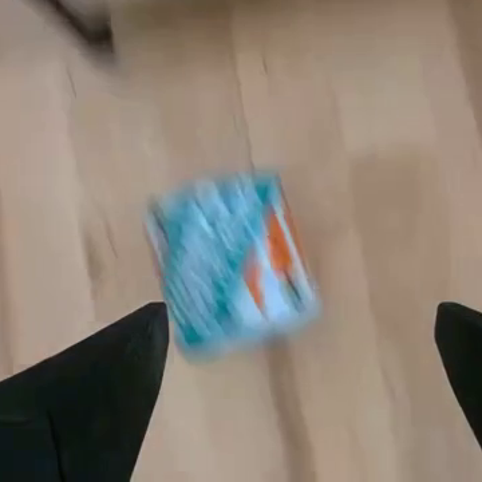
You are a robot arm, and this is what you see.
Operator: Forward gap along the approach axis between gripper tips and the carrot can near (236, 280)?
Robot: 4.0 cm
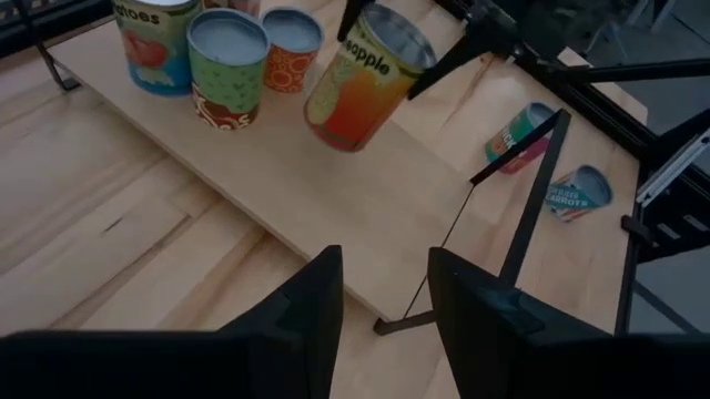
Operator: Forward gap along the approach axis between gripper tips and the can near (383, 59)?
Robot: 16.8 cm
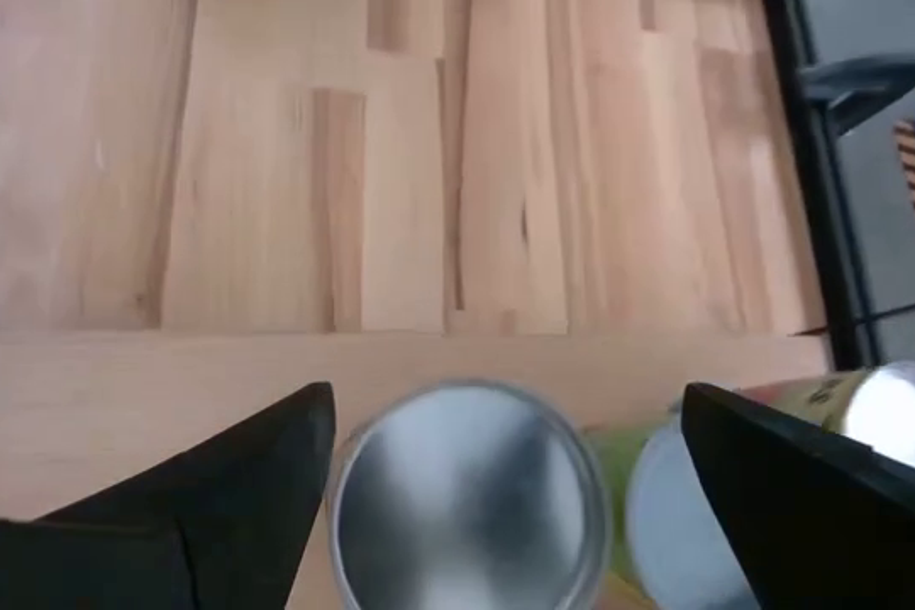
Operator: Forward gap along the approach axis between gripper tips and the can near (466, 500)?
Robot: 1.1 cm
